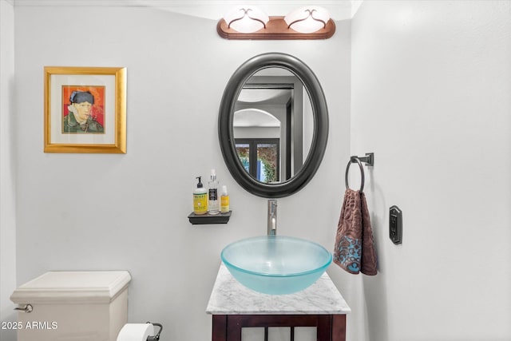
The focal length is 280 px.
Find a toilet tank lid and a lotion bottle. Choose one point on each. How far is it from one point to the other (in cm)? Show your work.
Toilet tank lid: at (73, 287), depth ≈ 126.4 cm
Lotion bottle: at (213, 194), depth ≈ 138.7 cm
Offset in the image plane ≈ 74.7 cm
Depth offset = 138.7 − 126.4 = 12.3 cm
Total distance = √(offset in the image plane² + depth offset²) = √(74.7² + 12.3²) = 75.7 cm
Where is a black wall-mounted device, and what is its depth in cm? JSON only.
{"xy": [395, 225], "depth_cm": 101.4}
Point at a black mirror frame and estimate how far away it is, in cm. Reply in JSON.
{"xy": [229, 118], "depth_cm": 140.7}
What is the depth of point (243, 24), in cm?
135.3
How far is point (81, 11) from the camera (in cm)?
141.3
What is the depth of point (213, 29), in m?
1.43
